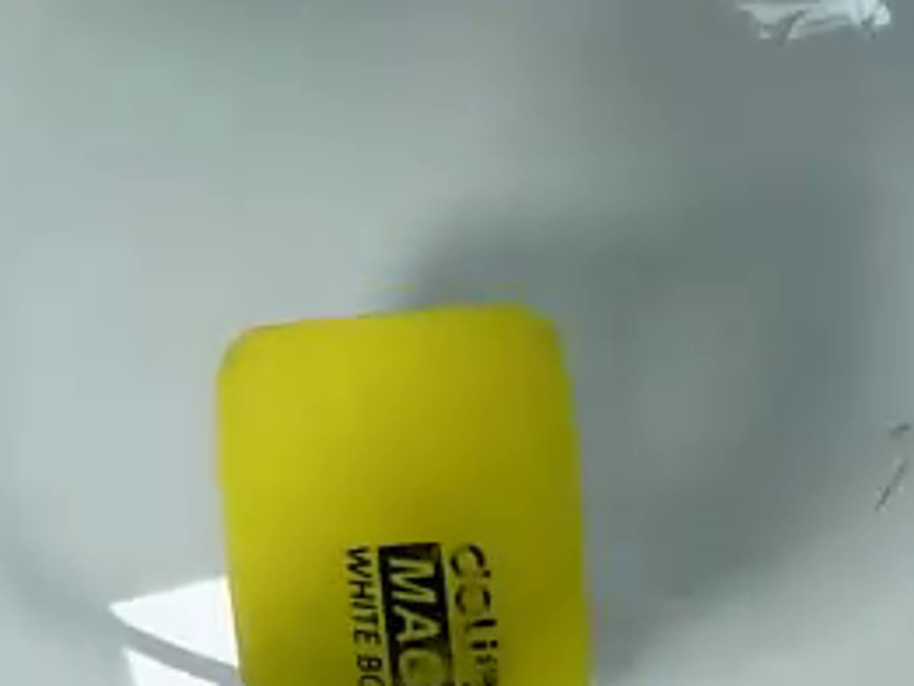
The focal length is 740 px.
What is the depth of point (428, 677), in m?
0.10
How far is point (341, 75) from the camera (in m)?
0.17
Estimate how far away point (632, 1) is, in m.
0.17
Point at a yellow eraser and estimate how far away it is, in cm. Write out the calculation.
Pixel: (393, 446)
Endpoints: (243, 677), (585, 652)
Apparent size = √((585 - 243)² + (677 - 652)²) = 343 px
Physical size ≈ 4.7 cm
Depth = focal length × physical size / apparent size = 740 × 4.7 / 343 = 10.1 cm
